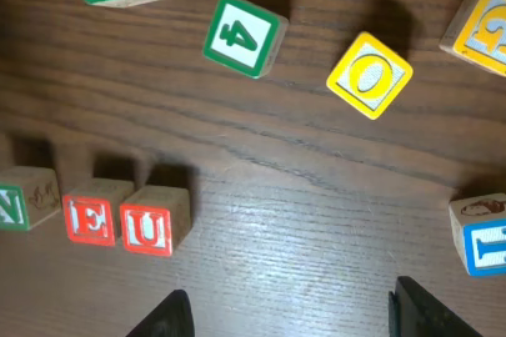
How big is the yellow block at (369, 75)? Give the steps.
Real size ≈ 2.9 cm
Edges: (349, 102), (389, 49)
Size in pixels = √((389 − 349)² + (102 − 49)²) = 66 px
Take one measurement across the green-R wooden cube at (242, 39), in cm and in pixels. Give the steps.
Real size ≈ 3.0 cm
Edges: (231, 68), (256, 6)
Size in pixels = √((256 − 231)² + (68 − 6)²) = 67 px
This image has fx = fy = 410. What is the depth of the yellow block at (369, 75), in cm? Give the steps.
Depth = focal length × real size / size in pixels = 410 × 2.9 / 66 = 18.0 cm
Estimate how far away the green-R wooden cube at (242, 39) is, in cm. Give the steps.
Depth = focal length × real size / size in pixels = 410 × 3.0 / 67 = 18.4 cm
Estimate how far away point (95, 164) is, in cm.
25.6
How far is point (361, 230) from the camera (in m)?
0.24
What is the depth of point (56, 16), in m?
0.23
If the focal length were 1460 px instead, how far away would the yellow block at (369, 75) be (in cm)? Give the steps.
Depth = focal length × real size / size in pixels = 1460 × 2.9 / 66 = 64.2 cm
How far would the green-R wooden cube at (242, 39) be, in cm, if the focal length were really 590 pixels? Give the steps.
Depth = focal length × real size / size in pixels = 590 × 3.0 / 67 = 26.4 cm
